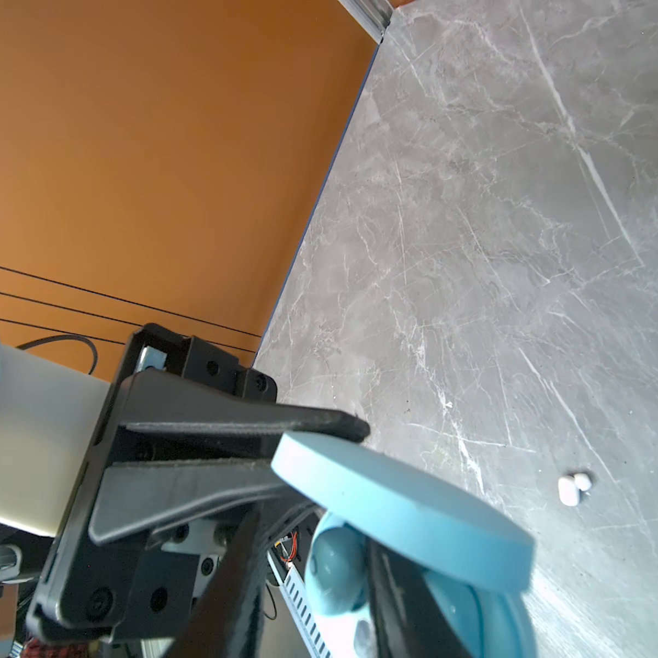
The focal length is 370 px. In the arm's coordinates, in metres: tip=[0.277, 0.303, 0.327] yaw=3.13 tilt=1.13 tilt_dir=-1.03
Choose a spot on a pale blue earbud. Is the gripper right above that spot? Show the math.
Pale blue earbud: pixel (335, 568)
Going straight down, the gripper lands at: (322, 528)
Gap right in the picture ≈ 0.005 m
Gap up in the picture ≈ -0.008 m
Picture right, in the arm's axes = (cos(yaw), sin(yaw)) = (cos(3.13), sin(3.13)) = (-1.000, 0.012)
Picture up, in the arm's axes = (-sin(yaw), cos(yaw)) = (-0.012, -1.000)
Move = gap right × picture right + gap up × picture up = 0.005 × (-1.000, 0.012) + (-0.008) × (-0.012, -1.000) = (-0.005, 0.008) m
New position = tip + move = (0.277, 0.303) + (-0.005, 0.008) = (0.272, 0.311) m
Distance to move = √((-0.005)² + 0.008²) = 0.009 m
Lined up (within 0.02 m)? 0.009 < 0.02, so yes
